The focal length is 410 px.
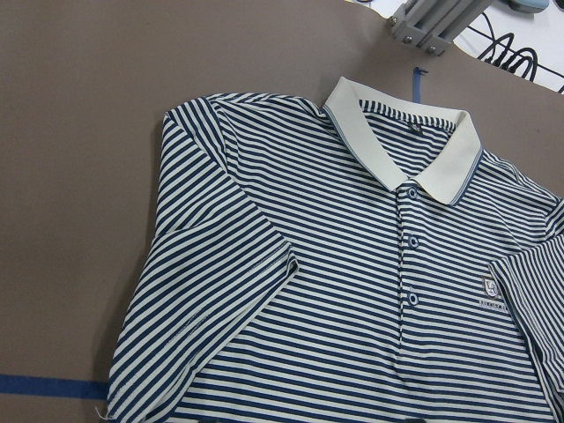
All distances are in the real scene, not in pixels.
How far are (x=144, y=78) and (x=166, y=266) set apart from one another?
0.514ft

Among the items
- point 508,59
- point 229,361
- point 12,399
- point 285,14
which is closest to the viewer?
point 12,399

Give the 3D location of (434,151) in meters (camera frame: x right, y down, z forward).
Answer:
(0.158, -0.065, 0.424)

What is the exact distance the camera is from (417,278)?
359 mm

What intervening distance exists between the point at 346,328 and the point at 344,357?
2.2 cm

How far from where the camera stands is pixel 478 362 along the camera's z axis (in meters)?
0.36

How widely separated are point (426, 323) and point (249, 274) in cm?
16.2

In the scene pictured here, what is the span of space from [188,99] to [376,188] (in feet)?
0.60

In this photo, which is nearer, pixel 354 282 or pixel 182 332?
pixel 182 332

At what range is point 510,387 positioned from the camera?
362mm

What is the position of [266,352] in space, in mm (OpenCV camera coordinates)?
(-11, 98, 292)

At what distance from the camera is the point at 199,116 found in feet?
1.08

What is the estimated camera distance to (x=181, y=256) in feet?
0.94

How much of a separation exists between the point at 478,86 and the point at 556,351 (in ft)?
0.99

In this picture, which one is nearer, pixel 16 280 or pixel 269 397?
pixel 16 280

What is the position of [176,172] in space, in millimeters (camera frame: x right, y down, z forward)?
(-79, -31, 307)

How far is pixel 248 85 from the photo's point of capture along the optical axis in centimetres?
36.7

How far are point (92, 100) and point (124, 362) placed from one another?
0.626 feet

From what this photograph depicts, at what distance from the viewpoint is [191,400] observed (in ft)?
0.86

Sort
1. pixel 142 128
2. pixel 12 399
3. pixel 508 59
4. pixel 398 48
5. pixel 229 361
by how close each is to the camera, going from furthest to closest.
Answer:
pixel 508 59, pixel 398 48, pixel 142 128, pixel 229 361, pixel 12 399

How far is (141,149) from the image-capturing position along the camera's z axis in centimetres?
31.0

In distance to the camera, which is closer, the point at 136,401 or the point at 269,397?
the point at 136,401

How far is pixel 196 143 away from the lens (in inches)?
12.56
